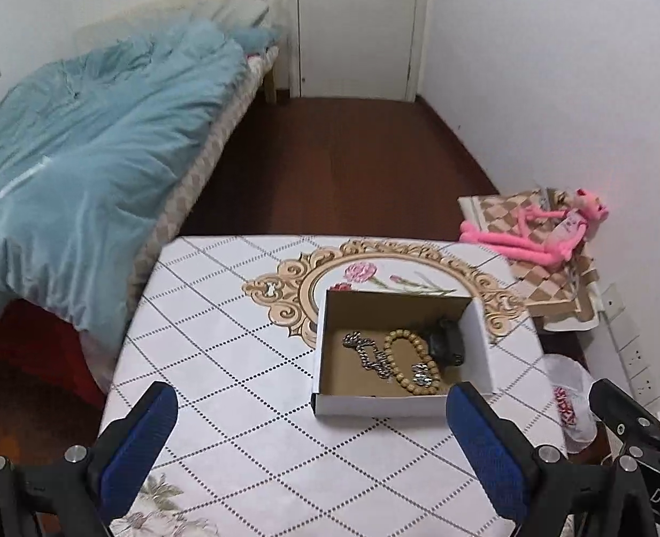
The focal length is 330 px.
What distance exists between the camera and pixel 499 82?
3.759 ft

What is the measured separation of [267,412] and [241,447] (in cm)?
4.8

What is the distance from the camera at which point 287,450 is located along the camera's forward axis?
296 mm

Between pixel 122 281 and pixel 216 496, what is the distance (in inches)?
11.79

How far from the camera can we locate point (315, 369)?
0.945 ft

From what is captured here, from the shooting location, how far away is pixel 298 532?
238 millimetres

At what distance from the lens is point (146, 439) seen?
3.09 inches

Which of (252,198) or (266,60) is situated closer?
(252,198)

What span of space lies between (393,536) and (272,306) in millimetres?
310

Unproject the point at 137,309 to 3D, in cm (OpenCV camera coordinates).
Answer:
(-27.0, 5.5, 40.4)

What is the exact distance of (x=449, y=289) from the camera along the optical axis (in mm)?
448

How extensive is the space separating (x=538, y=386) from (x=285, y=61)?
2351 millimetres

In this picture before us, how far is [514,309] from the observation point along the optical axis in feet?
1.40

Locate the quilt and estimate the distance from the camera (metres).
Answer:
[56, 182], 0.341 metres

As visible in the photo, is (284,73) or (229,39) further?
(284,73)

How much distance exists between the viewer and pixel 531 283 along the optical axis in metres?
0.76

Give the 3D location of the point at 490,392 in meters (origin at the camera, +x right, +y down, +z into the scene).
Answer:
(0.160, 0.119, 0.279)

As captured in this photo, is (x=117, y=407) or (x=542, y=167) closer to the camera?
(x=117, y=407)
